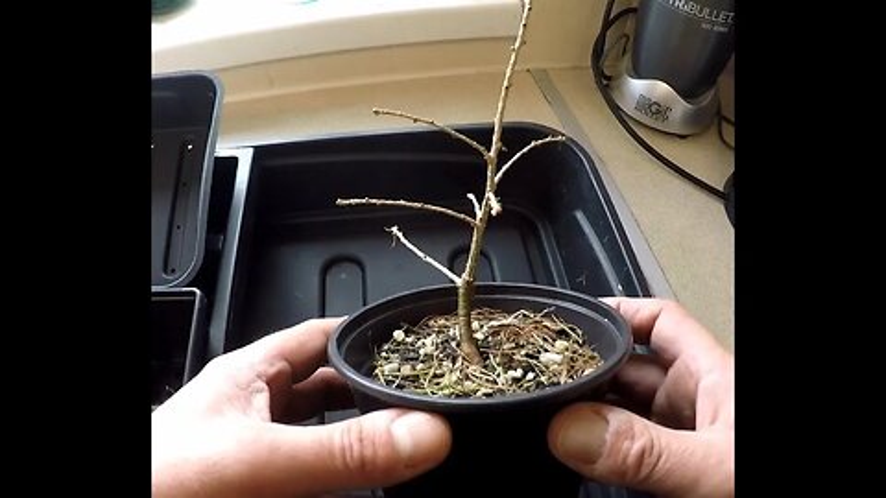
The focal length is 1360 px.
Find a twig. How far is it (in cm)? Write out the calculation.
Location: (408, 205)
Edge pixels: (338, 200), (475, 222)
Apparent size = √((475 - 338)² + (222 - 200)²) = 139 px
True size ≈ 6.0 cm
Depth = focal length · true size / apparent size = 1360 · 6.0 / 139 = 58.7 cm
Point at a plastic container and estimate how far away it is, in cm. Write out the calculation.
Location: (414, 168)
Edge pixels: (240, 238), (613, 209)
Apparent size = √((613 - 240)² + (238 - 209)²) = 374 px
True size ≈ 22.0 cm
Depth = focal length · true size / apparent size = 1360 · 22.0 / 374 = 80.0 cm
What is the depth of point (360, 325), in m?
0.591
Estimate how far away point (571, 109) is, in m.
0.898
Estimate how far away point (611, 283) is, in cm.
71.2
